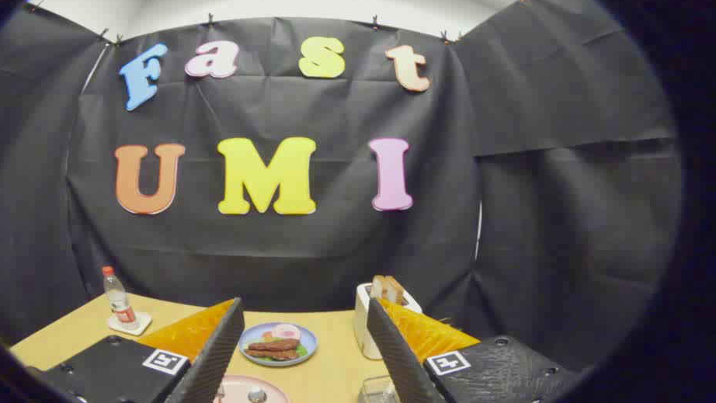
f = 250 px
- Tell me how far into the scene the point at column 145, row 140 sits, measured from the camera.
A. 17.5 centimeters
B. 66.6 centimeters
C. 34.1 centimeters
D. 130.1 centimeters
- B. 66.6 centimeters
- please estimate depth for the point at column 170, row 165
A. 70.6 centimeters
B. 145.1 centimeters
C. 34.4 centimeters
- A. 70.6 centimeters
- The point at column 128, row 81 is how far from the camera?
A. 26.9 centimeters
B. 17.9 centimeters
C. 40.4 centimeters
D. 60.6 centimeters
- D. 60.6 centimeters
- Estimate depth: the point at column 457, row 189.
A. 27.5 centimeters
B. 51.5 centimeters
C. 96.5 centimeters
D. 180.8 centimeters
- C. 96.5 centimeters
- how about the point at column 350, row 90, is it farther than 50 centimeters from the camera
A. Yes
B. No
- A. Yes
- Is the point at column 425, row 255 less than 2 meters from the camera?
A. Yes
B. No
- A. Yes
